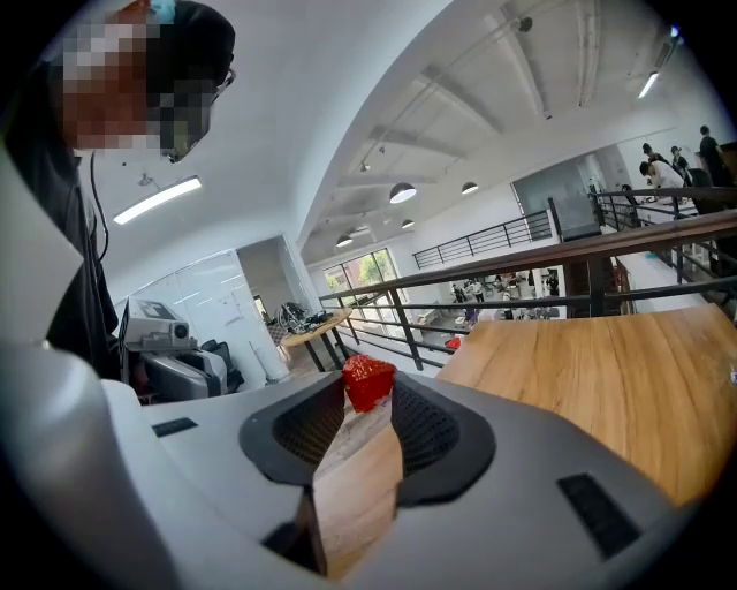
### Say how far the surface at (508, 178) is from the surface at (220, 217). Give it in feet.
23.6 feet

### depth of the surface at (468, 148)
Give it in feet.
11.8 feet

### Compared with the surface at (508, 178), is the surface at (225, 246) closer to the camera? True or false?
true

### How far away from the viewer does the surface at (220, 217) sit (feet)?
7.7 feet

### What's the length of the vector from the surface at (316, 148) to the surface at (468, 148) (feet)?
15.4 feet

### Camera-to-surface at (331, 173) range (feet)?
4.7 feet

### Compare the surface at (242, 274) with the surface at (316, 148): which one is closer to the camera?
the surface at (316, 148)

